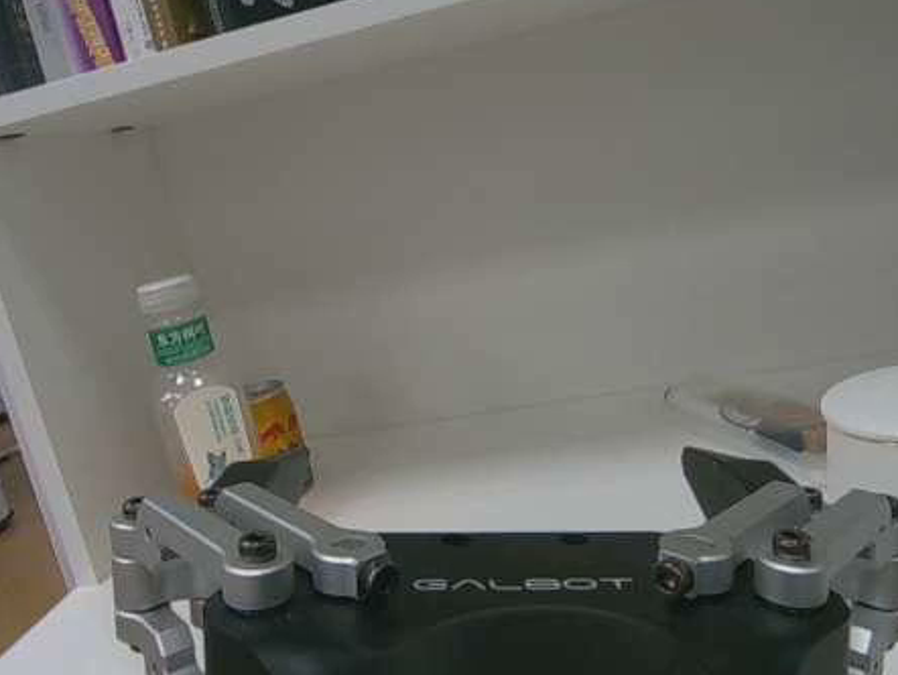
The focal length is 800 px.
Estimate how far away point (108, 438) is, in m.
0.60
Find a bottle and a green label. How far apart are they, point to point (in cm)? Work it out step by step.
Bottle: pixel (202, 411), depth ≈ 53.5 cm
Green label: pixel (179, 344), depth ≈ 53.9 cm
Gap across the image ≈ 4.7 cm
Depth gap = 53.9 - 53.5 = 0.4 cm
Straight-line distance = √(gap across the image² + depth gap²) = √(4.7² + 0.4²) = 4.7 cm
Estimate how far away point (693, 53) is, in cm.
63.1
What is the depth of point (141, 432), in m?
0.64
